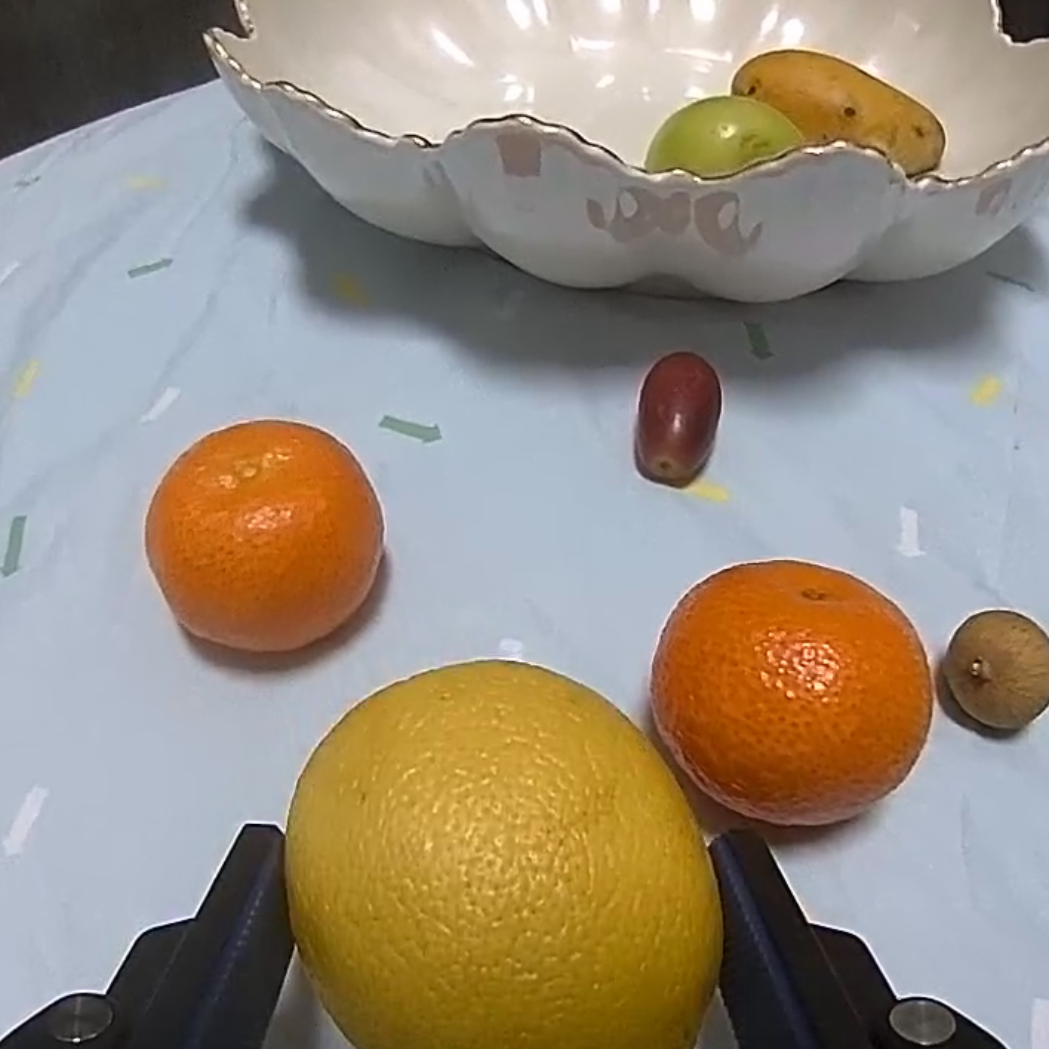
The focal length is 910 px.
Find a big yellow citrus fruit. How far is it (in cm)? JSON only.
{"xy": [505, 914], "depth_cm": 9.1}
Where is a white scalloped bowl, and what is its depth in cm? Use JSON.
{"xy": [480, 79], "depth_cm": 31.2}
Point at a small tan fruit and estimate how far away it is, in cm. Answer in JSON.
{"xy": [999, 667], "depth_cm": 14.8}
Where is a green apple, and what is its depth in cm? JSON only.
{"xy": [719, 132], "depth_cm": 20.1}
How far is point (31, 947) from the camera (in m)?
0.138
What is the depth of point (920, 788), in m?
0.152
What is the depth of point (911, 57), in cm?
28.4
